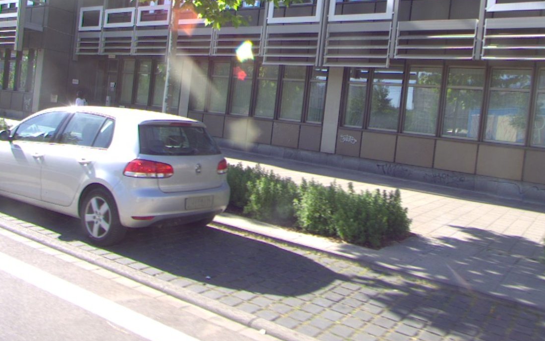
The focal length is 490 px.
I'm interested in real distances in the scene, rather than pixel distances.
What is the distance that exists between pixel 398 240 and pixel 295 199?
1613 mm

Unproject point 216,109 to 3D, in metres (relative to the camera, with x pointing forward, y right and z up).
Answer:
(20.30, -2.29, 2.45)

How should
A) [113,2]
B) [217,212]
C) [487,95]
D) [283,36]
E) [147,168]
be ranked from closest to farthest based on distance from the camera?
[147,168], [217,212], [487,95], [283,36], [113,2]

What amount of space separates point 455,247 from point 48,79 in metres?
22.1

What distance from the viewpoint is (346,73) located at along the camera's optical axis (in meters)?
16.2

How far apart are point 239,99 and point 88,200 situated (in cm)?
1443

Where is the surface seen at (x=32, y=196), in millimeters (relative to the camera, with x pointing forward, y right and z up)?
(6244, -2951, -291)

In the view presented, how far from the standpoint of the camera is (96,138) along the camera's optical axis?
247 inches

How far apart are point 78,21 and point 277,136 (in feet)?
43.0

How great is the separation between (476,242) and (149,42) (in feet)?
57.0

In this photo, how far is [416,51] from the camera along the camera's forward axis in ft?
47.9

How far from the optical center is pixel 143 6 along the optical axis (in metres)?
8.63

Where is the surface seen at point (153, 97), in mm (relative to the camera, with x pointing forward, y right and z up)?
(22809, -5476, 3247)

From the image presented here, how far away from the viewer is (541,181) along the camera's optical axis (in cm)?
1258

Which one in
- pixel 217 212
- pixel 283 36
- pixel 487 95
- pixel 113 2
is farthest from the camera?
pixel 113 2

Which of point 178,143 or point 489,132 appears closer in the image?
point 178,143

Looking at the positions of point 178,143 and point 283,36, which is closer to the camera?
point 178,143

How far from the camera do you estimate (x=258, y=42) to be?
1713 centimetres

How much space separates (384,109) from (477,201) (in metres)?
10.1

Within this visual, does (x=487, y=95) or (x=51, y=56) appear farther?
(x=51, y=56)

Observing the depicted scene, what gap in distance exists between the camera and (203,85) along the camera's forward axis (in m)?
20.9

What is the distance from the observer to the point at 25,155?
6.33 m

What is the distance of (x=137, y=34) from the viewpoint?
847 inches
